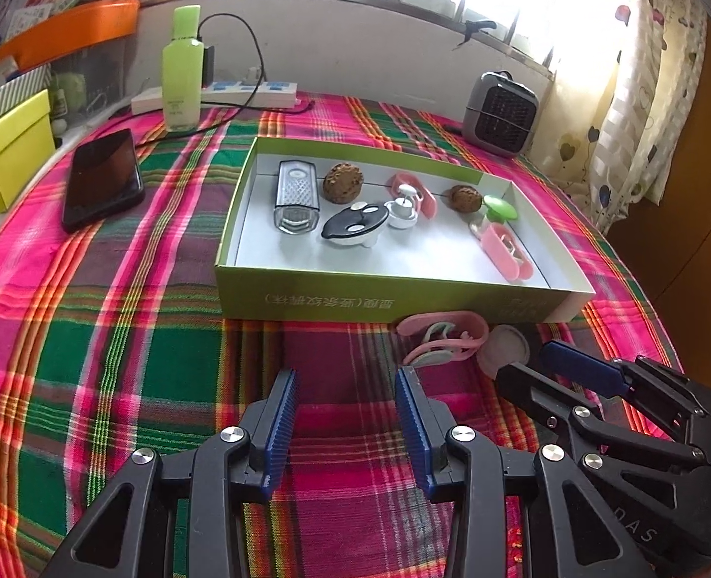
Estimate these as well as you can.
How far into the scene is the spot at pixel 400,510, counting from the camera?
10.0 cm

Estimate the camera's range to the spot at pixel 563,330.
19.1 cm

Of the two, the spot at pixel 230,326 and the spot at pixel 378,464, which is closest to the camera?
the spot at pixel 378,464

